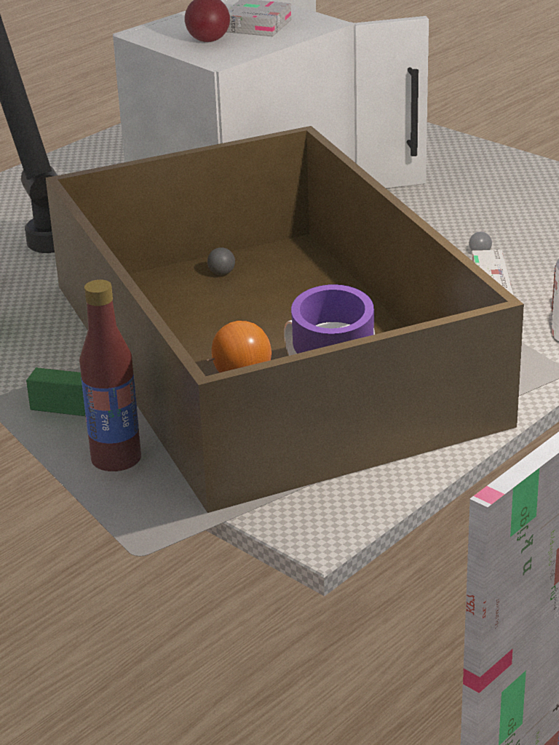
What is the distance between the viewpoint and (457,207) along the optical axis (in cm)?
239.8

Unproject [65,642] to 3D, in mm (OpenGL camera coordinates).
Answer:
(-382, -482, -2759)

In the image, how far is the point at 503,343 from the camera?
179.6cm

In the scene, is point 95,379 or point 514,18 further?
point 514,18

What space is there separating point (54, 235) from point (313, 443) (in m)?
0.601

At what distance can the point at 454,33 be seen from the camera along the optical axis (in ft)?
17.820

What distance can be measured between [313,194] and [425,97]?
0.269 m

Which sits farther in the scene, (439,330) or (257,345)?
(257,345)

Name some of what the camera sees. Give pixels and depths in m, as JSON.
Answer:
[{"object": "bottle", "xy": [108, 385], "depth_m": 1.756}, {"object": "ball", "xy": [480, 241], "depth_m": 2.237}]

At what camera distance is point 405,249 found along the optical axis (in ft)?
6.625

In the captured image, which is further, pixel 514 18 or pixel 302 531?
pixel 514 18

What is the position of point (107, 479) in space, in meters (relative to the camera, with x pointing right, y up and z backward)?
(-0.201, -0.125, -1.803)

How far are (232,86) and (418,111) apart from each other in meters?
0.353

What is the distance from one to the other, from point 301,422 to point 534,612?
0.345 m

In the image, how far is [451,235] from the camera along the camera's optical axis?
231.7 centimetres

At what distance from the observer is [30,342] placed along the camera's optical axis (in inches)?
82.08

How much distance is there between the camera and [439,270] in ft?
6.358

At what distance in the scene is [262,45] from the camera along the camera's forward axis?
88.71 inches
